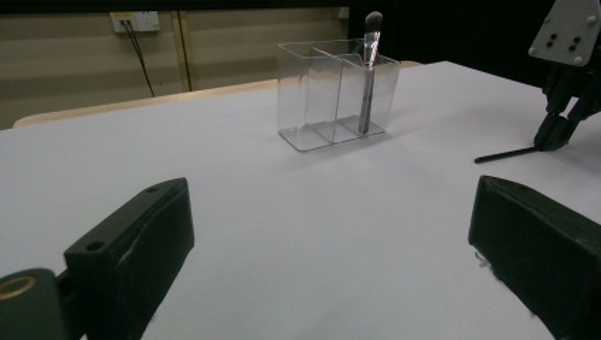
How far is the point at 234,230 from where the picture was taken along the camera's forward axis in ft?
0.77

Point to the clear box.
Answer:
(319, 91)

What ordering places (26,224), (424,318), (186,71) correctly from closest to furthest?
(424,318), (26,224), (186,71)

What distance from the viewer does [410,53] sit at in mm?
1312

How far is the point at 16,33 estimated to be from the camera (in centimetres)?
106.8

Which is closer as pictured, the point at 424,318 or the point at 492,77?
the point at 424,318

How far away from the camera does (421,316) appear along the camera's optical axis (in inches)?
7.15

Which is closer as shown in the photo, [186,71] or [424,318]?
[424,318]

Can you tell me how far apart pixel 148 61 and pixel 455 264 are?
1482mm

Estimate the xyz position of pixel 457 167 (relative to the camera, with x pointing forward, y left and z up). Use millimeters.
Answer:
(324, -165, 3)

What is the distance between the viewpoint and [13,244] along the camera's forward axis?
0.21 metres

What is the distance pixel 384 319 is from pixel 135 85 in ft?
4.88

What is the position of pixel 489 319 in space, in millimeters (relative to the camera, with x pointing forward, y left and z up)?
(182, -112, -89)

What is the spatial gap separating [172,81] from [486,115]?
1.38 m

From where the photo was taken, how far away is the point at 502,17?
924mm

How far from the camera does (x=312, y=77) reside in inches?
11.42

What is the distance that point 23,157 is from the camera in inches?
12.04

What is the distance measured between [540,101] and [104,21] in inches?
56.19
